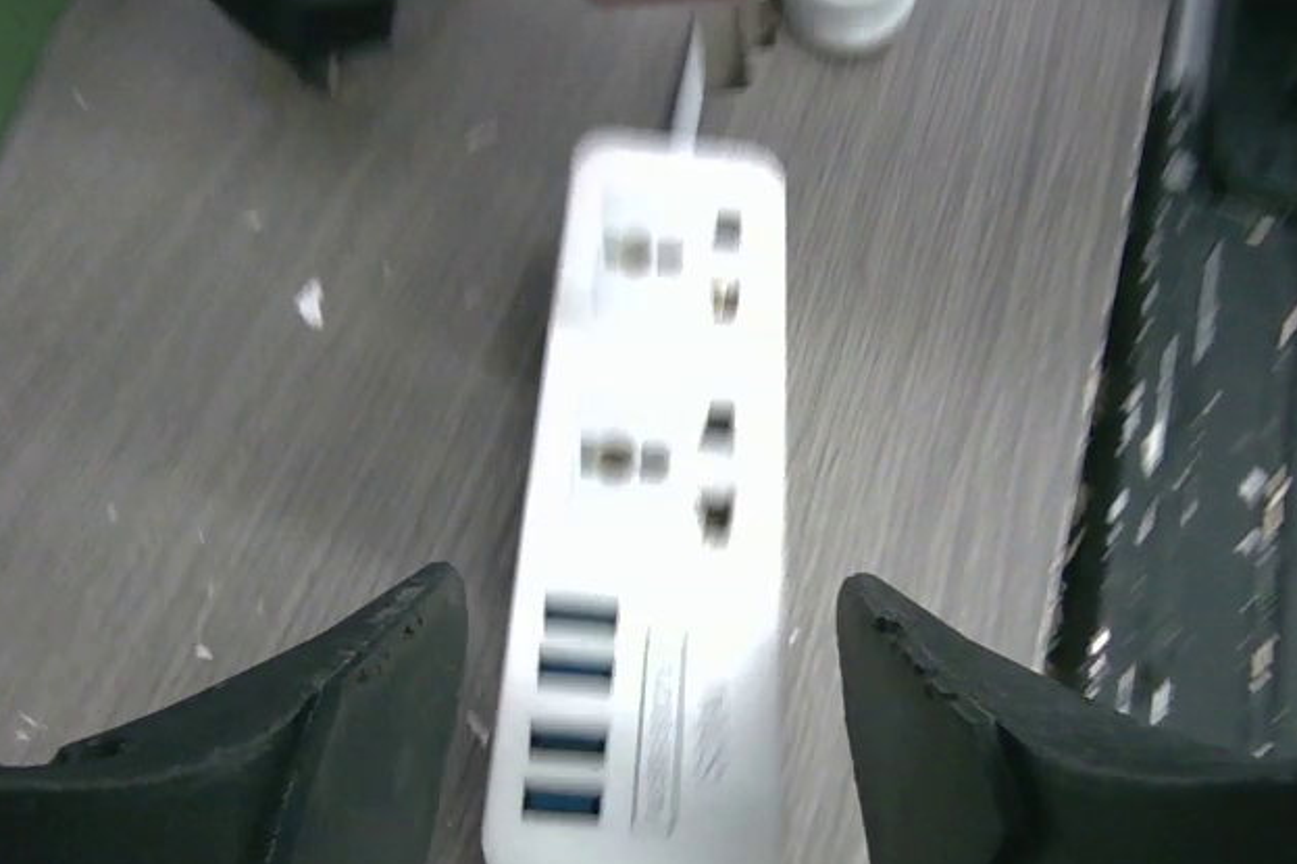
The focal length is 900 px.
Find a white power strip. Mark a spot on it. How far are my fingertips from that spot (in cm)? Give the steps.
Where the fingertips would meet: at (648, 590), depth ≈ 14.9 cm
White power strip: at (636, 738), depth ≈ 15.5 cm
Forward = object depth − fingertip depth = 15.5 − 14.9 = 0.6 cm
Right of the fingertips ≈ -0.2 cm
Down from the fingertips ≈ 2.6 cm
Straight-line distance = √(forward² + right² + down²) = √(0.6² + (-0.2)² + 2.6²) = 2.7 cm
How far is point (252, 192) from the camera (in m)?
0.219
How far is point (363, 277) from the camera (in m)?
0.216
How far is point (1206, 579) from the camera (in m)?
0.223
